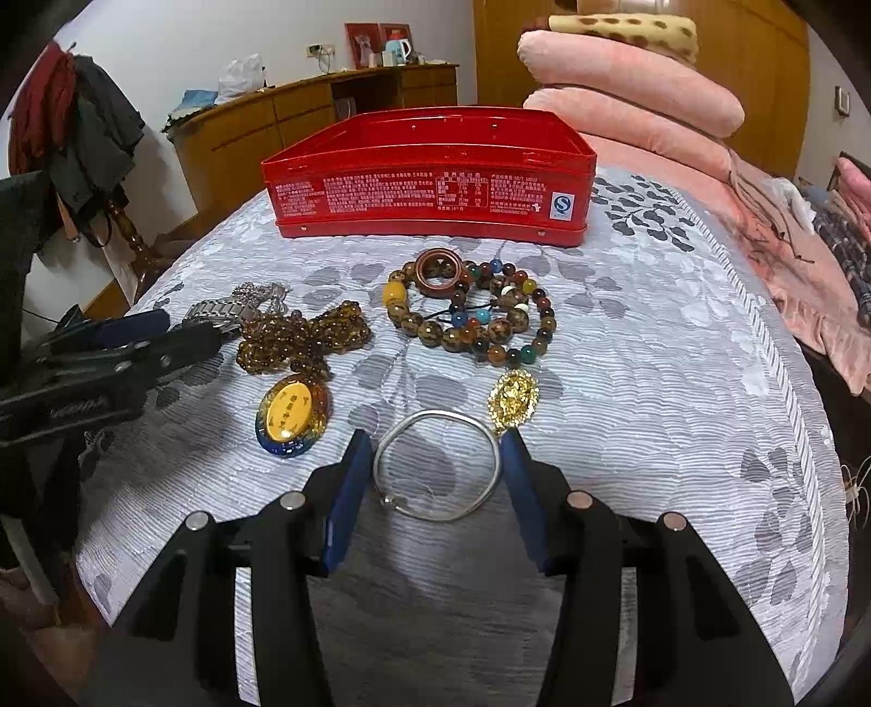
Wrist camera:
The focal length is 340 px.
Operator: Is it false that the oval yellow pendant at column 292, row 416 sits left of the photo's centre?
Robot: No
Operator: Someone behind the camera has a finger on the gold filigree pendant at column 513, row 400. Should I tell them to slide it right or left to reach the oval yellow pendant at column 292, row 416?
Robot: Left
